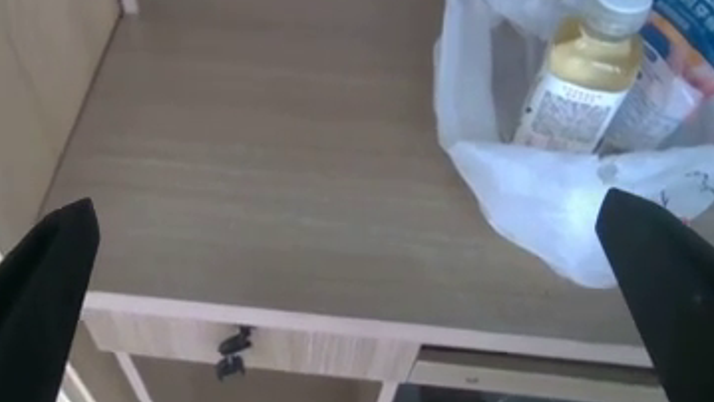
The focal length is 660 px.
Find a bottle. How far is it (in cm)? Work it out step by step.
Pixel: (591, 64)
Opposite edges: (547, 50), (631, 85)
Size in pixels = √((631 − 547)² + (85 − 50)²) = 91 px
Real size ≈ 6.1 cm
Distance = focal length × real size / size in pixels = 660 × 6.1 / 91 = 44.2 cm
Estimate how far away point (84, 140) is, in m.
0.58
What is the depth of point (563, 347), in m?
0.49
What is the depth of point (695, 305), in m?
0.10
